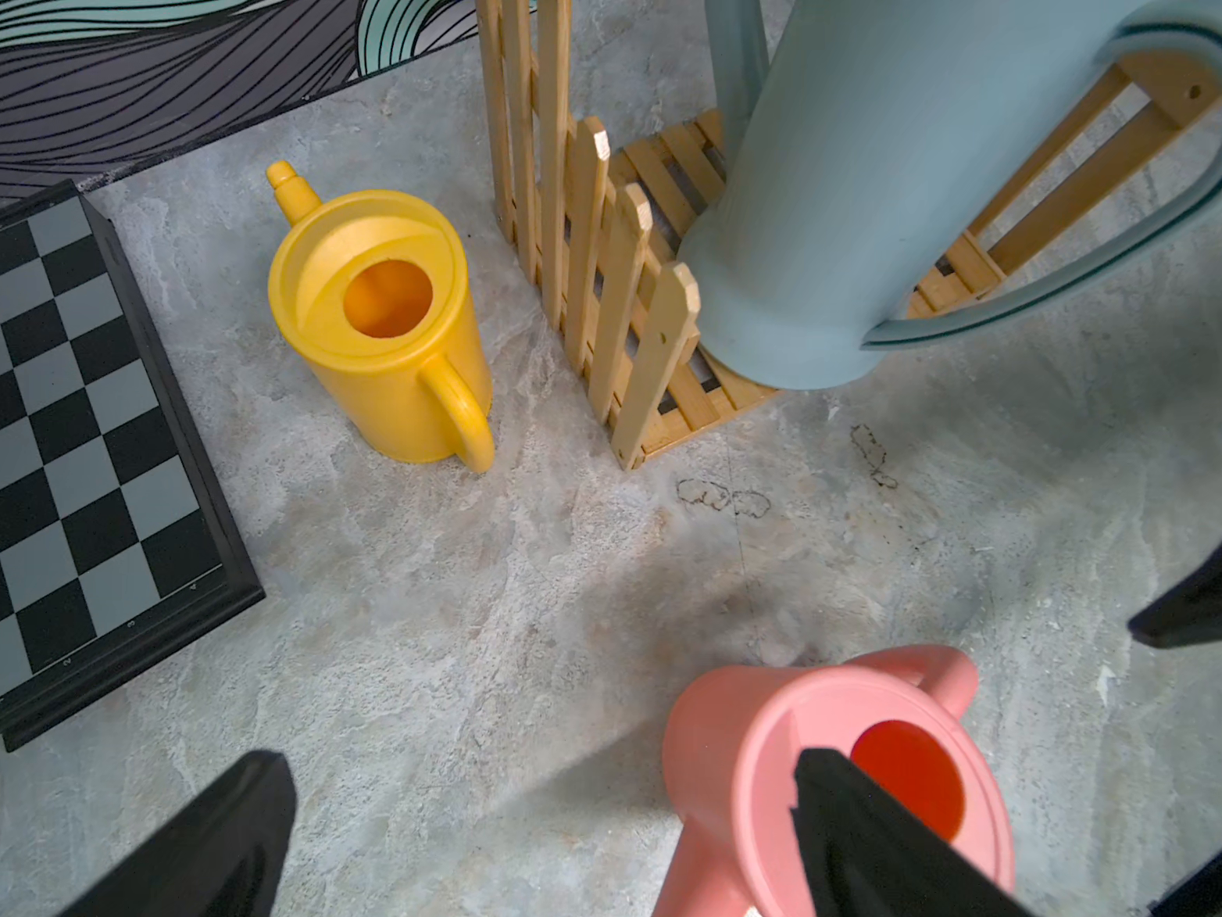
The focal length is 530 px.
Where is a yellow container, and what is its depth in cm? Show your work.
Location: (369, 291)
Endpoints: (284, 337), (470, 297)
Size in pixels = √((470 − 284)² + (337 − 297)²) = 190 px
True size ≈ 8.6 cm
Depth = focal length × true size / size in pixels = 530 × 8.6 / 190 = 24.0 cm
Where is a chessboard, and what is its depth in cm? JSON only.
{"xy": [67, 539], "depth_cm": 29.7}
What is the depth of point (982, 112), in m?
0.188
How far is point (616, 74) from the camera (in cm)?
44.1
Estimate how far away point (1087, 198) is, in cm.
29.6
